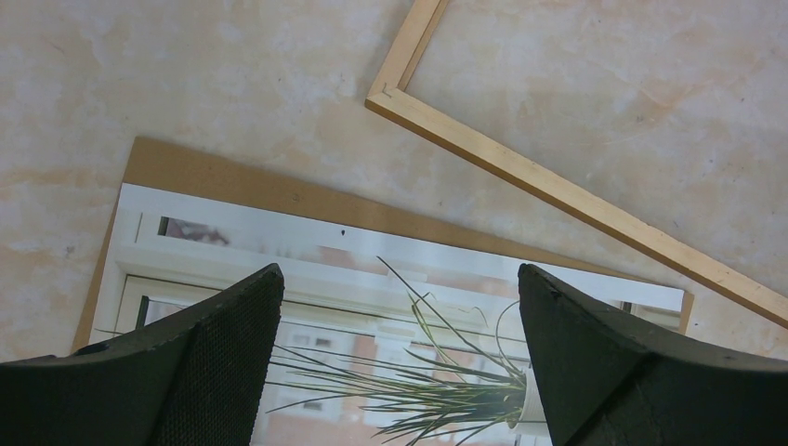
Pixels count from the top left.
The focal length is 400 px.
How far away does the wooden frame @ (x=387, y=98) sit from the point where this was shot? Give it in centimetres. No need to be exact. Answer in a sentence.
In this image, the depth of the wooden frame @ (x=387, y=98) is roughly 26 centimeters.
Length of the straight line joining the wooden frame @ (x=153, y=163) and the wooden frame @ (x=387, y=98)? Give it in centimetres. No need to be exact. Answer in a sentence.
The vector from the wooden frame @ (x=153, y=163) to the wooden frame @ (x=387, y=98) has a length of 16 centimeters.
